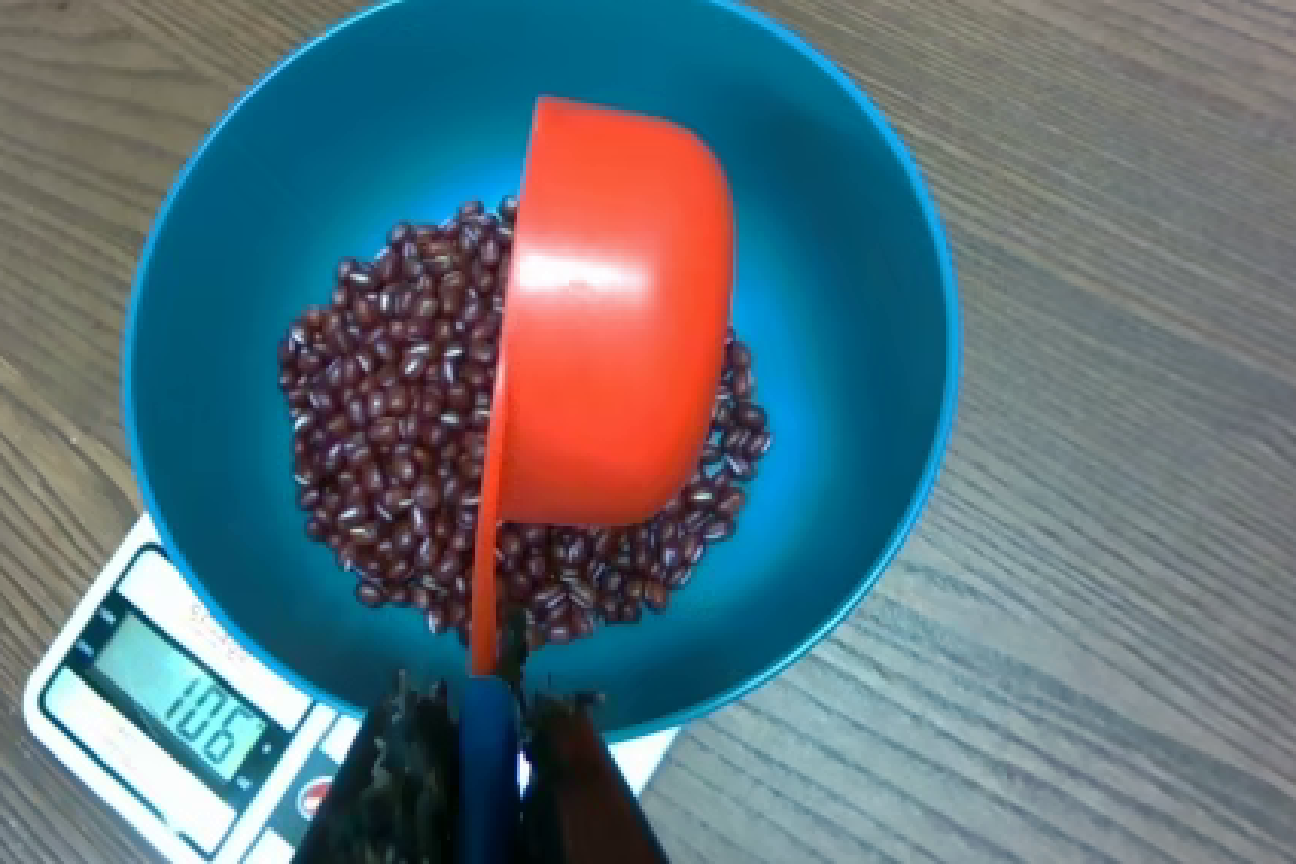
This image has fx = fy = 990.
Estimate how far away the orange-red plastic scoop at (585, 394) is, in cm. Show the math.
Physical span ≈ 3.3 cm
Edges: (497, 384), (711, 410)
Span in pixels = √((711 - 497)² + (410 - 384)²) = 216 px
Depth = focal length × physical span / span in pixels = 990 × 3.3 / 216 = 15.1 cm
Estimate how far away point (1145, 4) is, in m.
0.325
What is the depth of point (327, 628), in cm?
21.3
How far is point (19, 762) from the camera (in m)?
0.284
